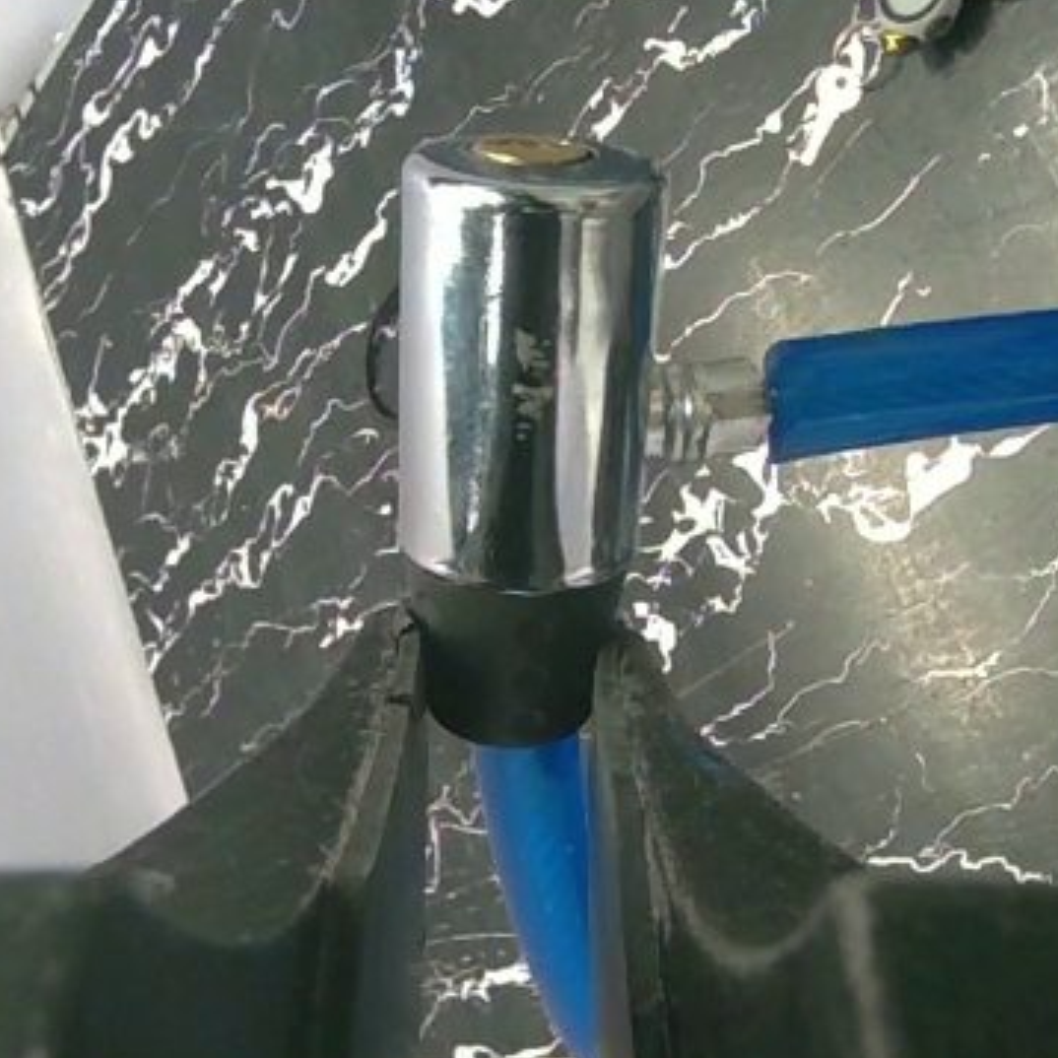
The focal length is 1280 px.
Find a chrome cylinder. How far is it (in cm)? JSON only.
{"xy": [530, 214], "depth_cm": 10.7}
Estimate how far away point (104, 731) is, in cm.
78.8
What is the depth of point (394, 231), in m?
0.613
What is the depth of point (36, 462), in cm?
84.6
